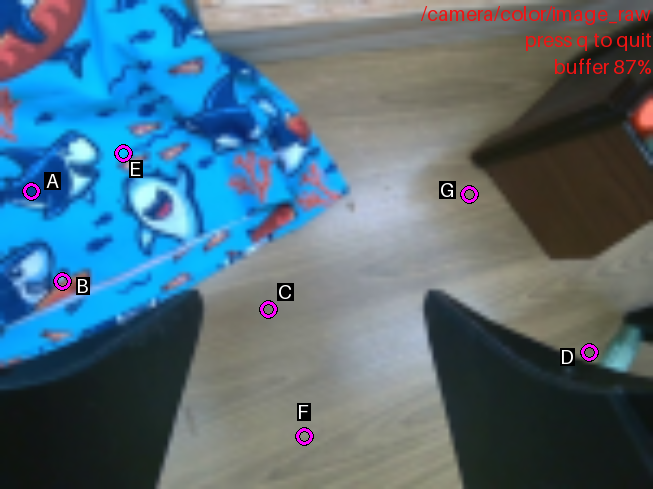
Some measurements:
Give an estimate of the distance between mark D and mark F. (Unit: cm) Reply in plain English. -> Mark D and mark F sit about 30.2 cm from each other.
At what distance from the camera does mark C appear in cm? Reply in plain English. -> The picture puts mark C at a depth of 32.0 cm.
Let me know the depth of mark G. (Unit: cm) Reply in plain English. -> From where the picture was taken, mark G is about 37.9 cm away.
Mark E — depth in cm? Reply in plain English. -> Mark E lies at roughly 29.6 cm from the camera.
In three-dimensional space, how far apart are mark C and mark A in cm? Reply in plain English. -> The distance of mark C from mark A is about 18.8 cm.
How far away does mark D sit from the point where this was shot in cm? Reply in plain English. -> From the viewpoint of this photo, mark D is 40.6 cm away.
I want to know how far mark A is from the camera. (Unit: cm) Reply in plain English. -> From the lens, mark A is about 27.5 cm away.
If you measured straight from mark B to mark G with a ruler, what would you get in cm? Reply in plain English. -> The vector from mark B to mark G has a length of 34.3 cm.
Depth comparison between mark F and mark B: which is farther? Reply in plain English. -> Depth comparison of mark F and mark B: the farther is mark F.
